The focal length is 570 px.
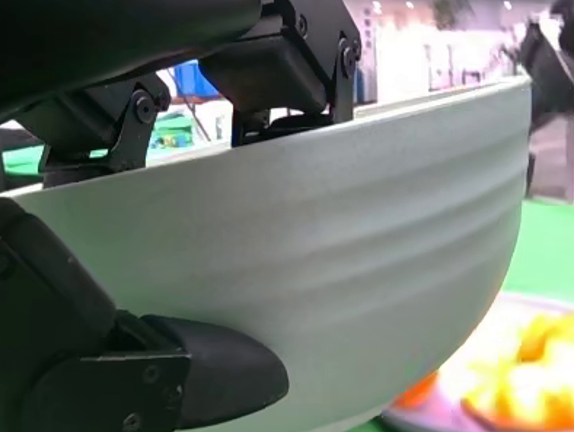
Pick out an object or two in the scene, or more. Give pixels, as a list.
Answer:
- bowl (295, 256)

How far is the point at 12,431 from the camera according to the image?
7.4 centimetres

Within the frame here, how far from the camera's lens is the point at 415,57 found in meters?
6.166

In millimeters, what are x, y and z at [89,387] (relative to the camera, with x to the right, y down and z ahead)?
(-28, 24, 80)

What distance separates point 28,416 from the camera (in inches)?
2.96

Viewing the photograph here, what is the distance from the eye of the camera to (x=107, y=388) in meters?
0.082

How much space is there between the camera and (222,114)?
1.183 meters

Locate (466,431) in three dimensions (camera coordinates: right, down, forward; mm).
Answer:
(96, 114, 310)

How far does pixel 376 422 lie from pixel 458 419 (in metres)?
0.048

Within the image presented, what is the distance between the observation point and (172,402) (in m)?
0.089

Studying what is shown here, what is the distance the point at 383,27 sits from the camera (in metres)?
6.129

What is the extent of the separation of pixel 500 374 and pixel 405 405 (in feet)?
0.199

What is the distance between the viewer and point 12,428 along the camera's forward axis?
0.244 ft
